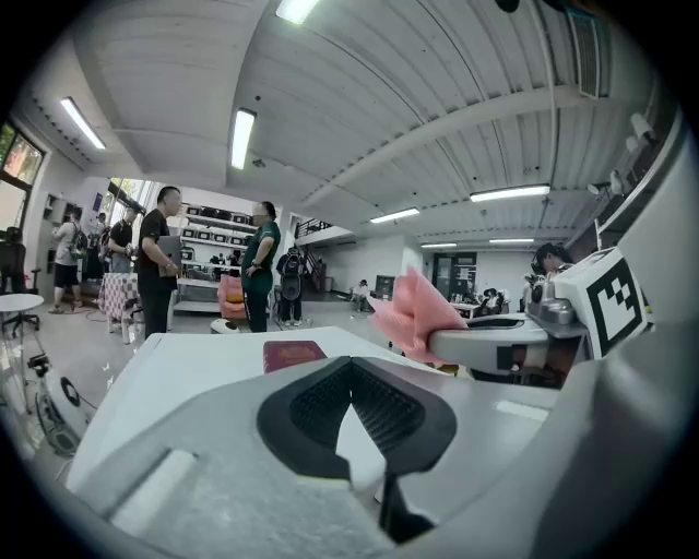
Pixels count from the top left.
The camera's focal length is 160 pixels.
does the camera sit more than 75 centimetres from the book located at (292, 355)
No

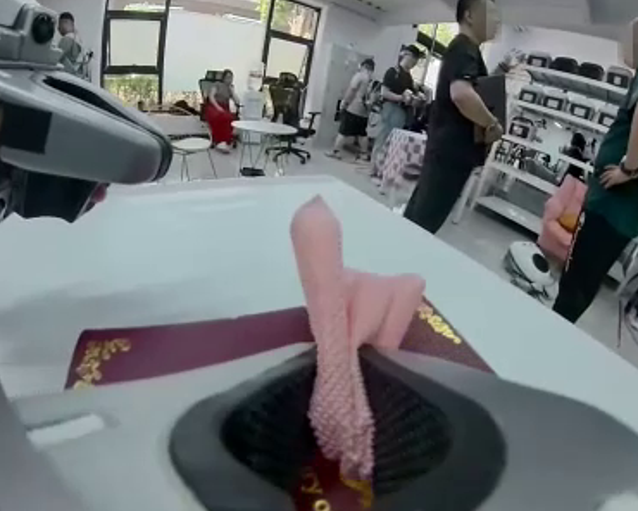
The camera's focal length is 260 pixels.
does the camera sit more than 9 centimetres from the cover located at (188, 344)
Yes

